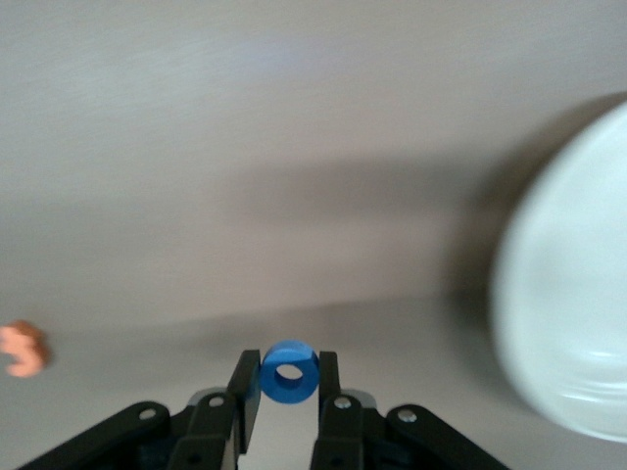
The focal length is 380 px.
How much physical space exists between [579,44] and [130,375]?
11.55 inches

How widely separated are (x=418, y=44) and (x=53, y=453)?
7.92 inches

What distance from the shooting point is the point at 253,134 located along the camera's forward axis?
0.609 ft

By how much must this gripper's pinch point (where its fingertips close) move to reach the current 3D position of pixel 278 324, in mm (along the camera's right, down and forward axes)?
(-10, -10, 50)

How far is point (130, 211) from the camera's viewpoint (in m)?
0.194

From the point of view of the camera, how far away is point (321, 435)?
0.096 meters

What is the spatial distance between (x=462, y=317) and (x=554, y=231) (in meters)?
0.067

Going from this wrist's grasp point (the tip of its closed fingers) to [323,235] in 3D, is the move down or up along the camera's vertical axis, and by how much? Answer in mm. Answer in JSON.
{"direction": "up", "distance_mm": 60}

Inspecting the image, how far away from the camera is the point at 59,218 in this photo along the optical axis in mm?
194

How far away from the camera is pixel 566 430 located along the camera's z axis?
0.240 meters

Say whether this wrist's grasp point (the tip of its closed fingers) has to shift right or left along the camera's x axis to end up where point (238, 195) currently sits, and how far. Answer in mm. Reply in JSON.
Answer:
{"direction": "left", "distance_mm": 29}

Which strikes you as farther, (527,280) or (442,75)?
(527,280)

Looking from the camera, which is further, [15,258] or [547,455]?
[547,455]

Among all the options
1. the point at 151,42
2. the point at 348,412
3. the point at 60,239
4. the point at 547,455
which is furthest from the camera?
the point at 547,455

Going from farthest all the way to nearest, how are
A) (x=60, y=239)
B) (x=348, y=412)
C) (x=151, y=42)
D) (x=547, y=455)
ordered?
(x=547, y=455) → (x=60, y=239) → (x=151, y=42) → (x=348, y=412)

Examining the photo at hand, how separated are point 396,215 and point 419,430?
116 mm

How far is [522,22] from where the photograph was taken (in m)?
0.176

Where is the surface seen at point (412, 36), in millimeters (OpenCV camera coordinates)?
(45, -94, 176)

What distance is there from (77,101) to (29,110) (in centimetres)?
2.3

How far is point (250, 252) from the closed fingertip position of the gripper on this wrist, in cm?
6.8

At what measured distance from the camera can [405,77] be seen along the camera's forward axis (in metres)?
0.181

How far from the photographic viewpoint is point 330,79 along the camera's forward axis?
18.0 centimetres

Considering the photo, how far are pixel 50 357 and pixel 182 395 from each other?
0.254 feet

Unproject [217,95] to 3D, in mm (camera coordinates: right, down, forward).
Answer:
(-47, -67, 180)

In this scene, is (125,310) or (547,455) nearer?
(125,310)

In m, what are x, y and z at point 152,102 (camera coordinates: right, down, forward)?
(-0.078, -0.064, 0.180)

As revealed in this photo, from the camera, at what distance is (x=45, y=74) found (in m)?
0.175
